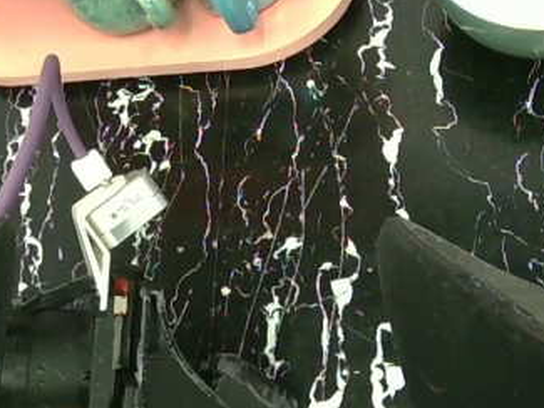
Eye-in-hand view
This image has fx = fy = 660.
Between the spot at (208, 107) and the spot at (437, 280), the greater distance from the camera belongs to the spot at (208, 107).
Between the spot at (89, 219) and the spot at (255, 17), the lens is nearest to the spot at (89, 219).
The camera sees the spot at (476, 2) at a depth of 44.0 cm.
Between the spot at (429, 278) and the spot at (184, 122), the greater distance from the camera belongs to the spot at (184, 122).
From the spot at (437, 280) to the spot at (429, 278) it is 0.5 cm.
